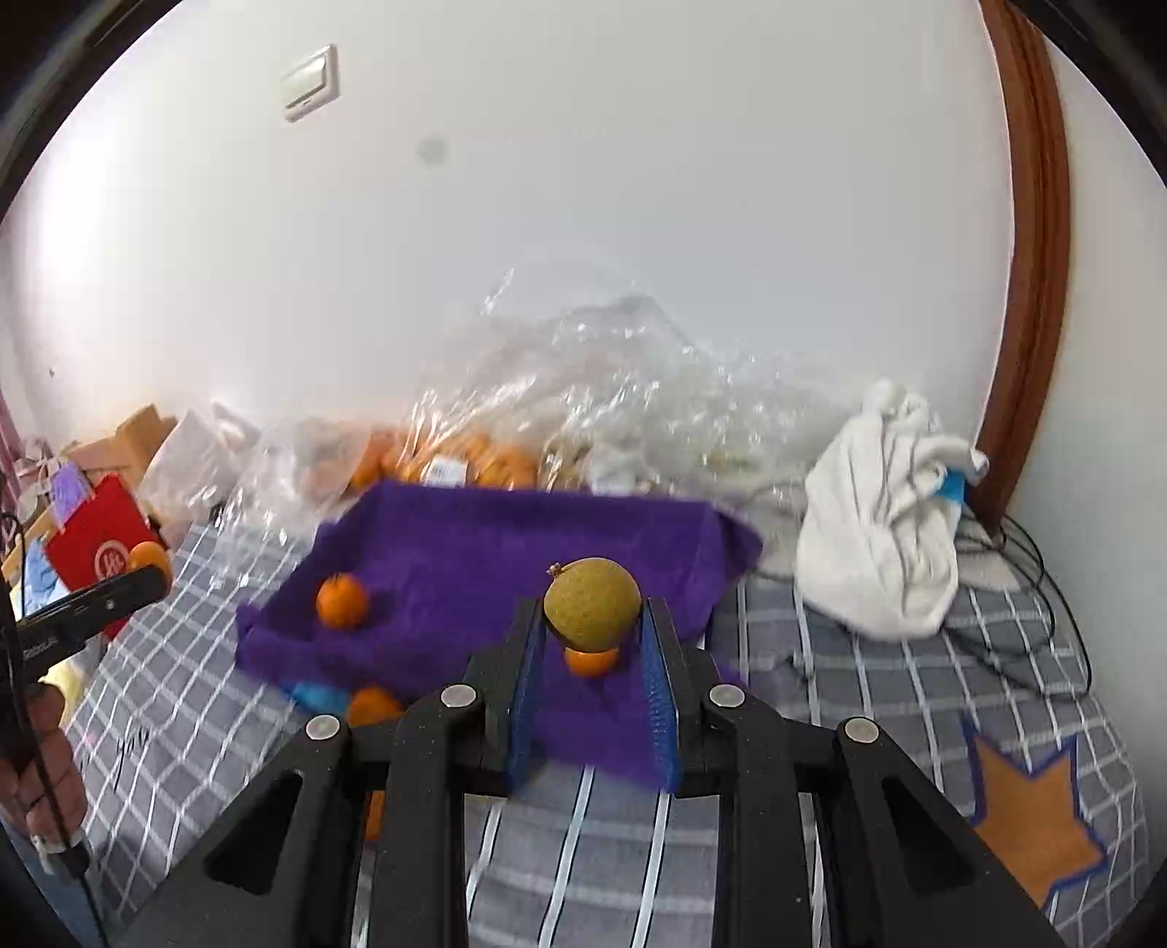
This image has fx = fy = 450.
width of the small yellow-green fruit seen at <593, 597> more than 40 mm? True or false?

false

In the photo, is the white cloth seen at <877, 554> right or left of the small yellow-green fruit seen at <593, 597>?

right

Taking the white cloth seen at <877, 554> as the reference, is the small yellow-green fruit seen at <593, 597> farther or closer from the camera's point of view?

closer

